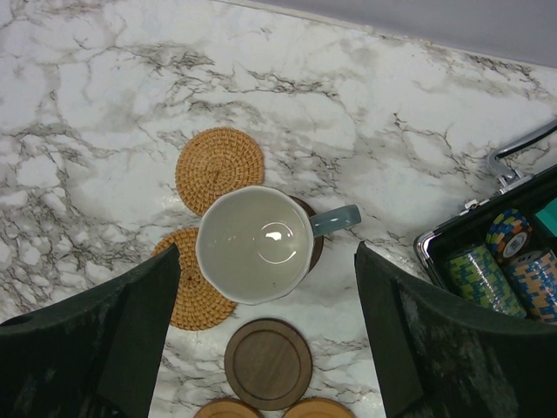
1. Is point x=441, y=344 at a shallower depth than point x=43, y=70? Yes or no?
Yes.
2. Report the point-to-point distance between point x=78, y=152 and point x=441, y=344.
43.5 centimetres.
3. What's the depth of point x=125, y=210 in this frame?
38.3 centimetres.
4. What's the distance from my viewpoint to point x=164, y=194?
37.8 centimetres.
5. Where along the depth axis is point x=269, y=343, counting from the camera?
34.2 centimetres.
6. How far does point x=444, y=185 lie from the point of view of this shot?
33.5 centimetres.
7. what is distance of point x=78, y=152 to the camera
39.8 centimetres.
